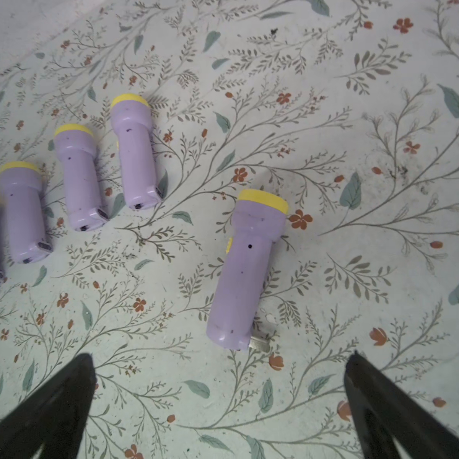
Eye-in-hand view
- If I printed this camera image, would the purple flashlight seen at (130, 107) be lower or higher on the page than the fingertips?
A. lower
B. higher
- B
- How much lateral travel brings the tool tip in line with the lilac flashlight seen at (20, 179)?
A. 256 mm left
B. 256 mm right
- A
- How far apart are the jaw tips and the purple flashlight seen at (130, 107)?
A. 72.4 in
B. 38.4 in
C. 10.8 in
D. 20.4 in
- C
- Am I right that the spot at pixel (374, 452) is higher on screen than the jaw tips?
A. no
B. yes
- A
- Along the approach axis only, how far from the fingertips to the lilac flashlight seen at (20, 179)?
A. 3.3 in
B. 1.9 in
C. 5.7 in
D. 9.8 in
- D
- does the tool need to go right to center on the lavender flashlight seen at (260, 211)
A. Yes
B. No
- A
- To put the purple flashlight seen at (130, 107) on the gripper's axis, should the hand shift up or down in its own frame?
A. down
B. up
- B
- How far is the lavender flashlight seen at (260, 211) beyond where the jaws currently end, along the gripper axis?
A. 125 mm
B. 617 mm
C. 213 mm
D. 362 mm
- A
